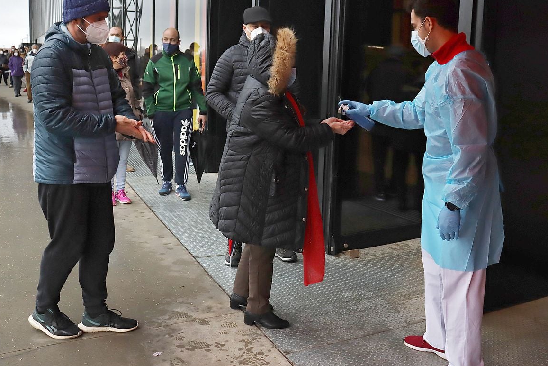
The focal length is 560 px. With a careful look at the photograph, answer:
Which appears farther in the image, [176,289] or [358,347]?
[176,289]

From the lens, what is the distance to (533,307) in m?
3.48

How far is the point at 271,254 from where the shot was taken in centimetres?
310

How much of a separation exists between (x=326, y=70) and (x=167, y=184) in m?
2.74

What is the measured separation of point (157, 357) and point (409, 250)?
98.3 inches

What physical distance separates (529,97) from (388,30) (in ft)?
4.64

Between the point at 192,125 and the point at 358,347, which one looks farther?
the point at 192,125

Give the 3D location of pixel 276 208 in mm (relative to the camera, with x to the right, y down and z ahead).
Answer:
(15, 136, 2966)

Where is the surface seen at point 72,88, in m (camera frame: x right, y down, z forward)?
(-0.99, -0.46, 2.78)

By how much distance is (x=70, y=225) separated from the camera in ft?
9.38

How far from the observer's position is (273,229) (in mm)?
2967

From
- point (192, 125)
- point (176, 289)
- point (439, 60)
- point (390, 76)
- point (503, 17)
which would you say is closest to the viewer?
point (439, 60)

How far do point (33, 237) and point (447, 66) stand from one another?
3677 millimetres

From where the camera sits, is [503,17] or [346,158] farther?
[346,158]

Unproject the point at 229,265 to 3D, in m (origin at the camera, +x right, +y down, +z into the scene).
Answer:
(-0.32, 0.60, 4.11)

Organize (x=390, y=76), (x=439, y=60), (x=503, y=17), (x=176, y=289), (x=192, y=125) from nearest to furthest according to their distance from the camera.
(x=439, y=60) < (x=503, y=17) < (x=176, y=289) < (x=390, y=76) < (x=192, y=125)

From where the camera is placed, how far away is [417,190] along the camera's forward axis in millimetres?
4780

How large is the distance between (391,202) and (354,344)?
1.92m

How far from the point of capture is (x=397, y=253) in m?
4.53

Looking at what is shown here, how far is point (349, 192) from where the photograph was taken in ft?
14.4

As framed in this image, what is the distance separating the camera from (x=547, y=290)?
3.65 meters

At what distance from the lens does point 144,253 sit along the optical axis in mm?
4372

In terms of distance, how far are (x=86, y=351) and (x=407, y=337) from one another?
5.49 feet
